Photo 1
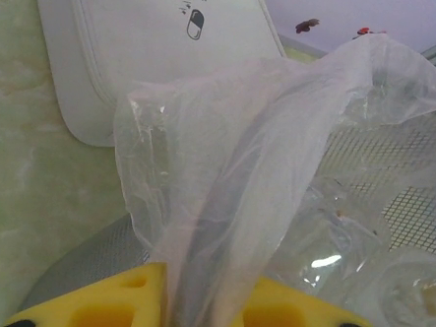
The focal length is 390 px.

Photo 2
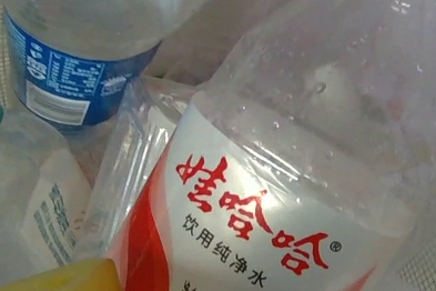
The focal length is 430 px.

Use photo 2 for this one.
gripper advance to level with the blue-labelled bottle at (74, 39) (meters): 0.068
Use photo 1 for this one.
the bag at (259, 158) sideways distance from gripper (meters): right 0.017
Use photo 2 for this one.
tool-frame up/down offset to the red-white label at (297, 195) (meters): up 0.018
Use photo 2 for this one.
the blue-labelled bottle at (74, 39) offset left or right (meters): left 0.068
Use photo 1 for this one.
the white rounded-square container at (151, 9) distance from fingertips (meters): 0.317
